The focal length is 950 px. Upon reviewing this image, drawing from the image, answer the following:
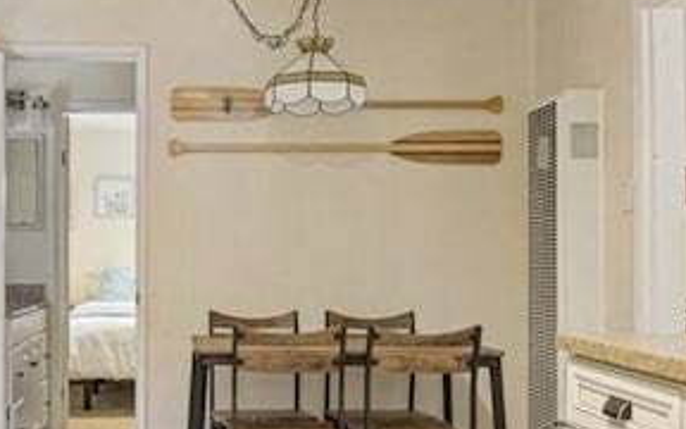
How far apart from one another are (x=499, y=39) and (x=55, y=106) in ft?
8.90

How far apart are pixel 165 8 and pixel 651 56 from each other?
6.90ft

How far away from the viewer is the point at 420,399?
178 inches

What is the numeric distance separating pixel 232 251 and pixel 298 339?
1032 millimetres

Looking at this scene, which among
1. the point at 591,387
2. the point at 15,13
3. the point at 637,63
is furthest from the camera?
the point at 15,13

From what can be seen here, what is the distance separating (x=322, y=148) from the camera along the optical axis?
4.52m

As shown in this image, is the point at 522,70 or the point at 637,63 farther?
the point at 522,70

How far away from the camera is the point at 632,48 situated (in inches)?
145

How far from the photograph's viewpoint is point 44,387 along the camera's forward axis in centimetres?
538

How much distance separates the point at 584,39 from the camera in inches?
161

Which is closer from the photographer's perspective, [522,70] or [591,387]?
[591,387]

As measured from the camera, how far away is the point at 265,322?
4.18m

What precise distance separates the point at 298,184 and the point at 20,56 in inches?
57.2

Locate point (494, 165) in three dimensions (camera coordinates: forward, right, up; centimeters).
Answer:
(464, 70, 23)

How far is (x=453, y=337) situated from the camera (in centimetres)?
354

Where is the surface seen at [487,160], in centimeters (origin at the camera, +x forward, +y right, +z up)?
(463, 66, 25)

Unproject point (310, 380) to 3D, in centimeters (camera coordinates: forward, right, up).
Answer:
(444, -16, -77)

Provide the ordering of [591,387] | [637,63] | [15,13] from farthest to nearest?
[15,13] → [637,63] → [591,387]

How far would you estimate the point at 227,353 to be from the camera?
3.48 metres

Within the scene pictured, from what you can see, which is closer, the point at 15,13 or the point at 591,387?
the point at 591,387

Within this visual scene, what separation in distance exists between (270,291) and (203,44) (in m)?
1.21

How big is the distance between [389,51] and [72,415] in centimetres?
347

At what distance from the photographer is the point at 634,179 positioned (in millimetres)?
3656
